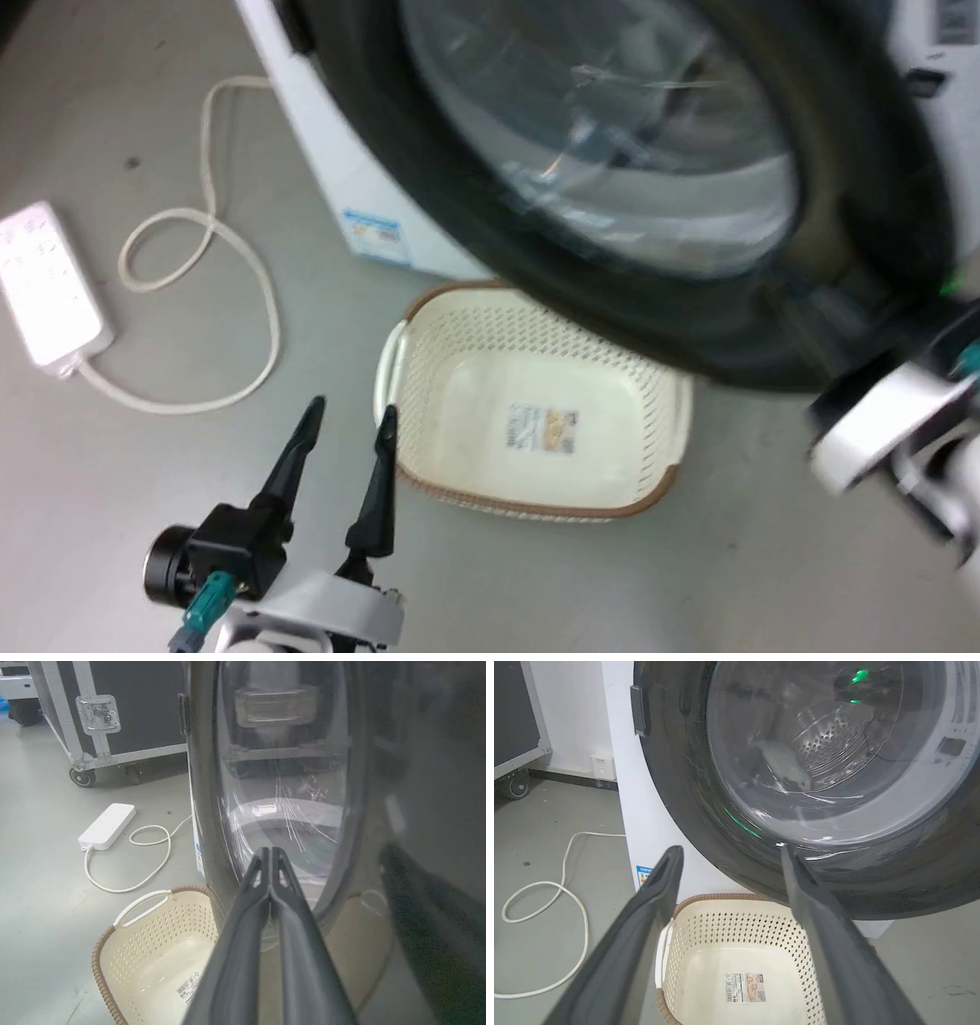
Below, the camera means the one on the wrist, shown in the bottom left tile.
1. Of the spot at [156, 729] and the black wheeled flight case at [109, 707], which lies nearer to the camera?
The black wheeled flight case at [109, 707].
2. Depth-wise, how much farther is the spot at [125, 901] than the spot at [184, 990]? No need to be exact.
17 centimetres.
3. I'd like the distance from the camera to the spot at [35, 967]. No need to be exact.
55 centimetres.
